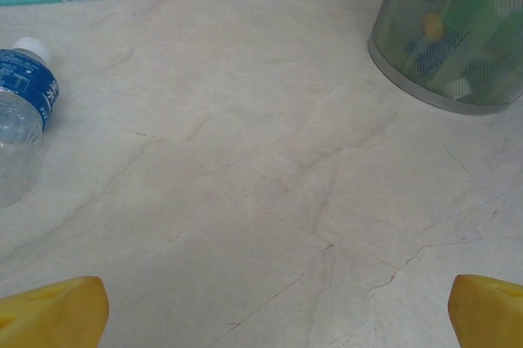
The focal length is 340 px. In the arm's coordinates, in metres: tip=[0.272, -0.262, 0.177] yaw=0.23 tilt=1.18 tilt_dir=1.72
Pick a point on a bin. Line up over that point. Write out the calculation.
Bin: pixel (464, 35)
Where the gripper would land: below the picture
Error right in the picture ≈ 0.211 m
Error up in the picture ≈ 0.300 m
Picture right, in the arm's axes = (cos(yaw), sin(yaw)) = (cos(0.23), sin(0.23)) = (0.974, 0.228)
Picture up, in the arm's axes = (-sin(yaw), cos(yaw)) = (-0.228, 0.974)
Move = error right × picture right + error up × picture up = 0.211 × (0.974, 0.228) + 0.300 × (-0.228, 0.974) = (0.137, 0.340) m
Goal = tip + move = (0.272, -0.262) + (0.137, 0.340) = (0.409, 0.078) m
Distance to move = √(0.137² + 0.340²) = 0.367 m
Lined up to begin with (within 0.02 m)? 0.367 ≥ 0.02, so no
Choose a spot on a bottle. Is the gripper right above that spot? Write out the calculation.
Bottle: pixel (28, 83)
Where the gripper would land: below the picture
Error right in the picture ≈ -0.179 m
Error up in the picture ≈ 0.193 m
Picture right, in the arm's axes = (cos(yaw), sin(yaw)) = (cos(0.23), sin(0.23)) = (0.974, 0.228)
Picture up, in the arm's axes = (-sin(yaw), cos(yaw)) = (-0.228, 0.974)
Move = error right × picture right + error up × picture up = -0.179 × (0.974, 0.228) + 0.193 × (-0.228, 0.974) = (-0.218, 0.147) m
Goal = tip + move = (0.272, -0.262) + (-0.218, 0.147) = (0.054, -0.115) m
Distance to move = √((-0.218)² + 0.147²) = 0.263 m
Lined up (within 0.02 m)? 0.263 ≥ 0.02, so no
